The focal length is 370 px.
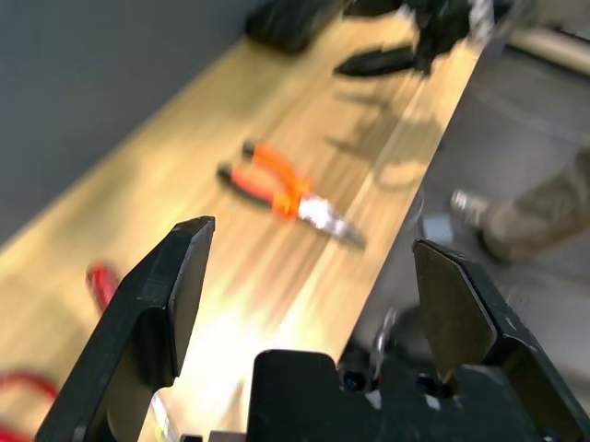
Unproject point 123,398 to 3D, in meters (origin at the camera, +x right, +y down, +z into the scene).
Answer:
(-0.034, 0.035, 0.072)

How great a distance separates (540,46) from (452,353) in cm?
178.1

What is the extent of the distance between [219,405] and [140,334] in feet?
0.705

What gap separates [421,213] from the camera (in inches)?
41.00

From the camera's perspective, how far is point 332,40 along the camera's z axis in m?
0.493

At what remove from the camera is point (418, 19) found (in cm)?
29.4

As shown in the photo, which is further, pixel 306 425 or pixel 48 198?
pixel 48 198

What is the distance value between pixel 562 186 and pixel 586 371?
0.424 meters

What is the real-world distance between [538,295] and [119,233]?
0.984 metres

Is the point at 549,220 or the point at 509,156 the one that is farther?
the point at 509,156

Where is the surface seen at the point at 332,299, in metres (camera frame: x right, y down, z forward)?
(0.032, 0.064, 0.305)

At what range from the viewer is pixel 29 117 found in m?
0.273

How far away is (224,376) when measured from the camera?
274 mm

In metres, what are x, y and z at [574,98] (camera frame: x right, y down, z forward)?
(1.016, -0.453, 1.297)

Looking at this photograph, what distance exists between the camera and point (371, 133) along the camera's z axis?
0.403 metres

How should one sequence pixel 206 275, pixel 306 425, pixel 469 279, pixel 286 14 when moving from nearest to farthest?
pixel 306 425
pixel 469 279
pixel 206 275
pixel 286 14

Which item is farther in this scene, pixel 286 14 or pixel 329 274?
pixel 286 14

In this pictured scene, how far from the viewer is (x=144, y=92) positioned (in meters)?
0.371

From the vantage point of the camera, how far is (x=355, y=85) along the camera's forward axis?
442mm

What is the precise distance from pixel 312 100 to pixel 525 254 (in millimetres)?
831

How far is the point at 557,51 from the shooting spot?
4.571ft

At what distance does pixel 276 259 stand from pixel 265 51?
0.301m

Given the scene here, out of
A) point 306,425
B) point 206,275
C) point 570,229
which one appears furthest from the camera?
point 570,229
